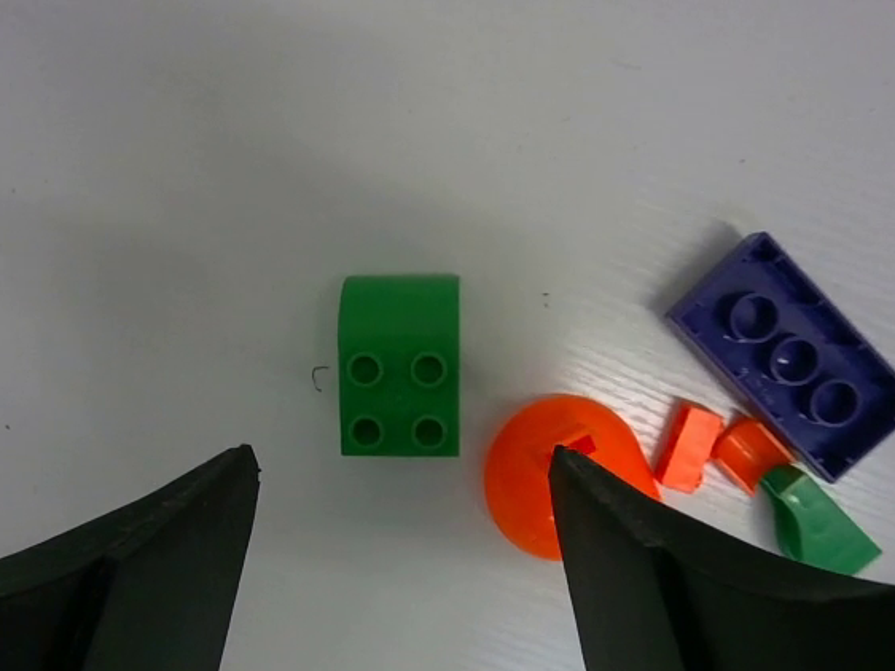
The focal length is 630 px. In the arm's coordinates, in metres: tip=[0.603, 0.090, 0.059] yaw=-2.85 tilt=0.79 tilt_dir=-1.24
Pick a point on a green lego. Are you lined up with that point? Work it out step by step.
Green lego: pixel (397, 319)
Going straight down, the gripper lands at: (405, 451)
Offset right in the image ≈ -0.002 m
Offset up in the image ≈ 0.034 m
Image right, in the arm's axes = (cos(yaw), sin(yaw)) = (cos(-2.85), sin(-2.85)) = (-0.958, -0.287)
Image up, in the arm's axes = (-sin(yaw), cos(yaw)) = (0.287, -0.958)
Move = offset right × image right + offset up × image up = -0.002 × (-0.958, -0.287) + 0.034 × (0.287, -0.958) = (0.012, -0.032) m
Target = tip + move = (0.603, 0.090) + (0.012, -0.032) = (0.615, 0.058) m
Distance to move = √(0.012² + (-0.032)²) = 0.034 m
Lined up (within 0.02 m)? 0.034 ≥ 0.02, so no
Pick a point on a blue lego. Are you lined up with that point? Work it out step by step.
Blue lego: pixel (758, 314)
Going straight down, the gripper lands at: (405, 451)
Offset right in the image ≈ 0.093 m
Offset up in the image ≈ 0.035 m
Image right, in the arm's axes = (cos(yaw), sin(yaw)) = (cos(-2.85), sin(-2.85)) = (-0.958, -0.287)
Image up, in the arm's axes = (-sin(yaw), cos(yaw)) = (0.287, -0.958)
Move = offset right × image right + offset up × image up = 0.093 × (-0.958, -0.287) + 0.035 × (0.287, -0.958) = (-0.079, -0.060) m
Target = tip + move = (0.603, 0.090) + (-0.079, -0.060) = (0.524, 0.030) m
Distance to move = √((-0.079)² + (-0.060)²) = 0.099 m
Lined up (within 0.02 m)? 0.099 ≥ 0.02, so no
